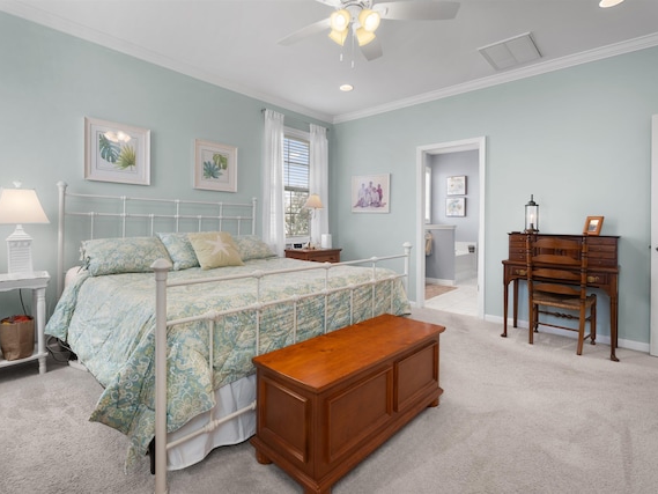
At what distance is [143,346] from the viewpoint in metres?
1.52

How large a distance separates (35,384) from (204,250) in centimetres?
148

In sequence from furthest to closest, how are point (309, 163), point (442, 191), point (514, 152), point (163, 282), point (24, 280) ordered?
point (442, 191), point (309, 163), point (514, 152), point (24, 280), point (163, 282)

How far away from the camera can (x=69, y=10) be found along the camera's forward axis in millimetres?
2779

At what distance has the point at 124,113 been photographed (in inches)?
132

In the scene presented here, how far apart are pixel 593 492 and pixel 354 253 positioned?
4.13m

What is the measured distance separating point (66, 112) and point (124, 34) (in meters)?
0.85

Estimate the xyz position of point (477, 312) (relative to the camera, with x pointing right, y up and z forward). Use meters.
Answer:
(1.82, -0.81, 4.47)

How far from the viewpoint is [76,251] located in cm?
313

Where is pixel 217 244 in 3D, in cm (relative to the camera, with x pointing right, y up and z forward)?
(-99, 2, 319)

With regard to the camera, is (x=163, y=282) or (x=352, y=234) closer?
(x=163, y=282)

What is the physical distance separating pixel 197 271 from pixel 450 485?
2.30 m

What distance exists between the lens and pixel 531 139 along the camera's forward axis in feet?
12.7

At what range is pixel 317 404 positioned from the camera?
4.75 ft

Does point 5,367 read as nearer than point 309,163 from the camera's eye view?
Yes

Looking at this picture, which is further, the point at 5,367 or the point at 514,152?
the point at 514,152

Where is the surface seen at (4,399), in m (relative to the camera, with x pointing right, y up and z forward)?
(-2.07, -0.97, 2.25)

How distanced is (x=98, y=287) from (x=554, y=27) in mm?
4053

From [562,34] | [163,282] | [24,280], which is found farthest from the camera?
[562,34]

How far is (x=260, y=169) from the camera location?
457 centimetres

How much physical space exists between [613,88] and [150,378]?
172 inches

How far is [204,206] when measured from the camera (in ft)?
13.2

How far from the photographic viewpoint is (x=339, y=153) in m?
5.57
